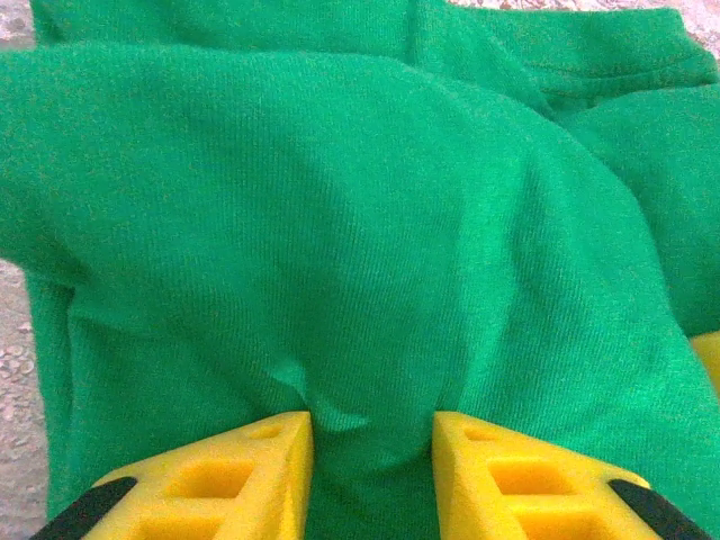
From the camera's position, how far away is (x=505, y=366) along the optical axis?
0.289ft

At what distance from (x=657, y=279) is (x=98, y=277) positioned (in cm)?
11.6

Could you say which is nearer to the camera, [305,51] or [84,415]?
[84,415]

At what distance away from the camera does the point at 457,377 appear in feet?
0.280

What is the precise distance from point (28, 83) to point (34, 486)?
0.070m

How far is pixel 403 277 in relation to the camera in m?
0.079

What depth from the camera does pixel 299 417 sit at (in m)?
0.086

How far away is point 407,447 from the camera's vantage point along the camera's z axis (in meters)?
0.086

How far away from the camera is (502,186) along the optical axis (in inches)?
3.48

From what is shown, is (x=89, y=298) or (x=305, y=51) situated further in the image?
(x=305, y=51)

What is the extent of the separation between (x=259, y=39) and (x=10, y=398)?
0.297 feet

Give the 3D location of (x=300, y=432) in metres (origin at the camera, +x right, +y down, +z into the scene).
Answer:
(-0.012, 0.029, 0.080)

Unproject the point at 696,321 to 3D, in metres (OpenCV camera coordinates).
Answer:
(0.092, 0.014, 0.122)

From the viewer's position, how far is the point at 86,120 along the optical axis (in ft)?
0.232

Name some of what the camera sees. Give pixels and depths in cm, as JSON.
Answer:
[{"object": "green cloth", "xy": [338, 203], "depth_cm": 7.4}]

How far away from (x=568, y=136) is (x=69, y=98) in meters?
0.104

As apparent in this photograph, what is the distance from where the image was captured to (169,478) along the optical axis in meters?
0.064
